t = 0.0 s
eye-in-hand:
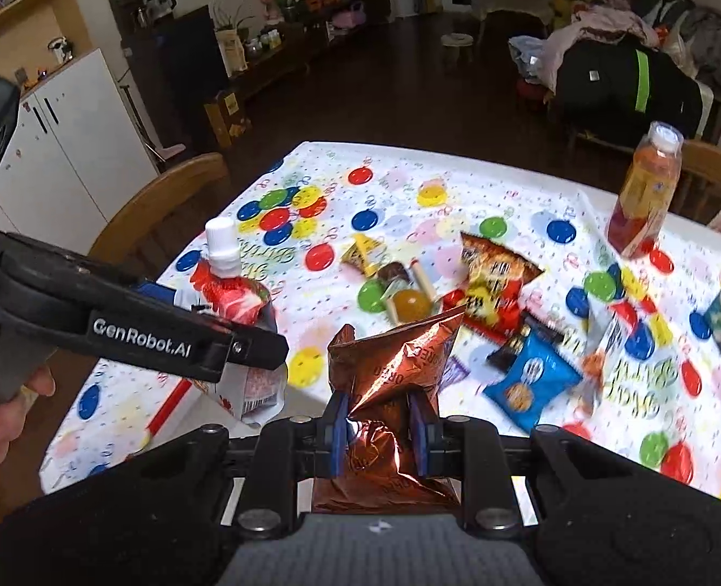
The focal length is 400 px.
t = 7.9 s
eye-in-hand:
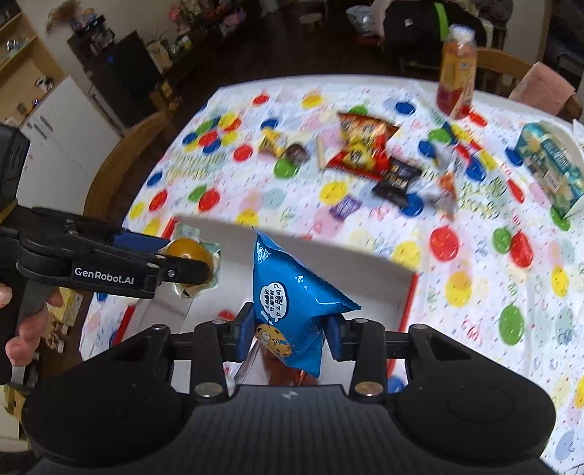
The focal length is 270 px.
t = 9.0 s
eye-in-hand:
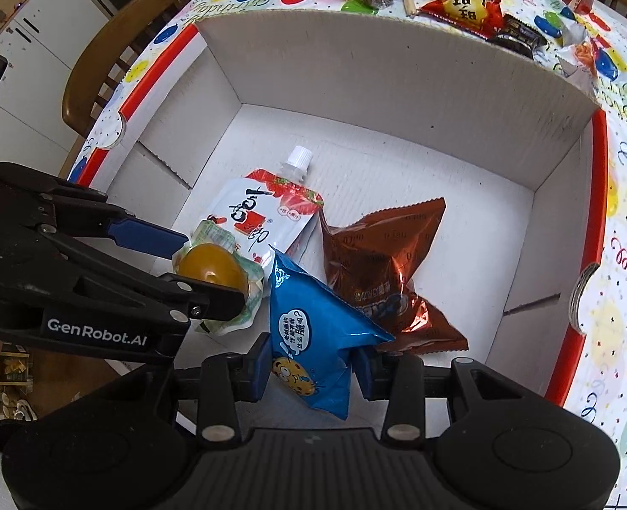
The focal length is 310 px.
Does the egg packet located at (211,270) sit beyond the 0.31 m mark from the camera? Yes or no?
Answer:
no
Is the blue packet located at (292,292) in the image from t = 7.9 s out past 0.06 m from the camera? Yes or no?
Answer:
yes
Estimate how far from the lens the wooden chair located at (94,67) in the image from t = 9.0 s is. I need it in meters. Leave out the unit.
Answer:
0.42
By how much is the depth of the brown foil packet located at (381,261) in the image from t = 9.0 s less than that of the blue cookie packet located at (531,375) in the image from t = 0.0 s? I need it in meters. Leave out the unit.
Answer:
0.17
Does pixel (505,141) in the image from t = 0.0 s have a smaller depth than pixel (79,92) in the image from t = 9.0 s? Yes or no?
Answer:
no
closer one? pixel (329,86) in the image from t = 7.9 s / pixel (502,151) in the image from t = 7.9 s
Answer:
pixel (502,151) in the image from t = 7.9 s
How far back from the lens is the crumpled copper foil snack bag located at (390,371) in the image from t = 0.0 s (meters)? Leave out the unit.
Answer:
0.14
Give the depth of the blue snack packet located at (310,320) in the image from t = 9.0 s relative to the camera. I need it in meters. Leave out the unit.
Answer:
0.12
